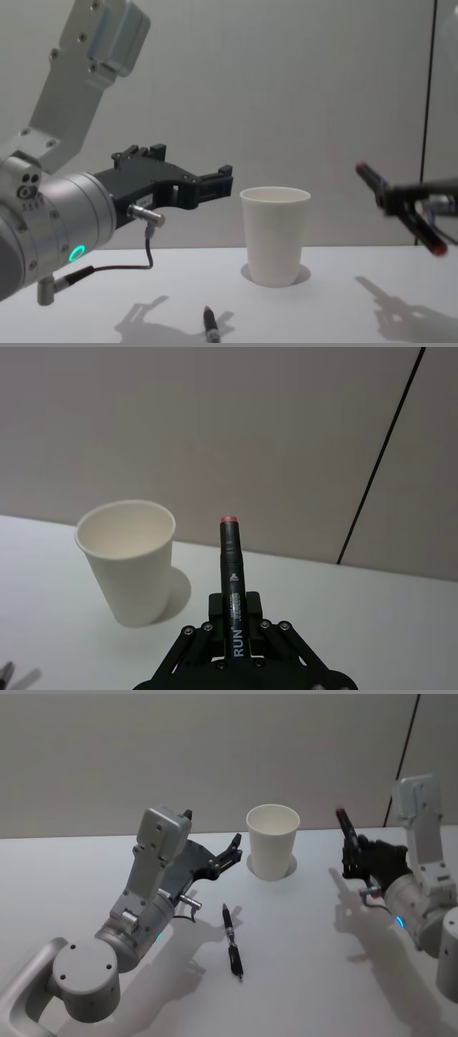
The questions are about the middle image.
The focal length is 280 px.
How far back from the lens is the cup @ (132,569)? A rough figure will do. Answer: The z-distance from the camera to the cup @ (132,569) is 24 cm.
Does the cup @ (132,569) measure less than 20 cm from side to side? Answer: yes
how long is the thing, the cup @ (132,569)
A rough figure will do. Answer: Taking its longest dimension, the cup @ (132,569) measures about 13 cm.
